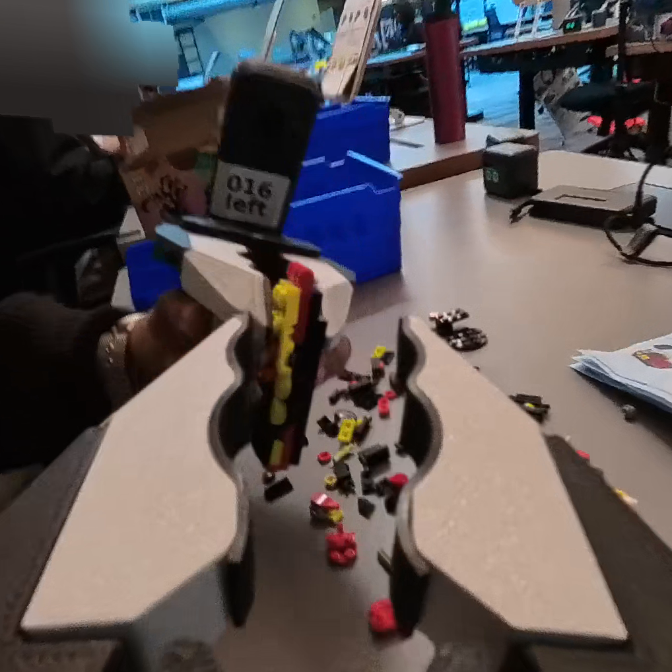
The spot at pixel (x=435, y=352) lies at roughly 11 centimeters from the camera.
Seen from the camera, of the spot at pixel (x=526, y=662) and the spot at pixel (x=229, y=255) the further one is the spot at pixel (x=229, y=255).
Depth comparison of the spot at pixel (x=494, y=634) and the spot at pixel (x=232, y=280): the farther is the spot at pixel (x=232, y=280).
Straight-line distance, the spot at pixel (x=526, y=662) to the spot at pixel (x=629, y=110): 270 centimeters.
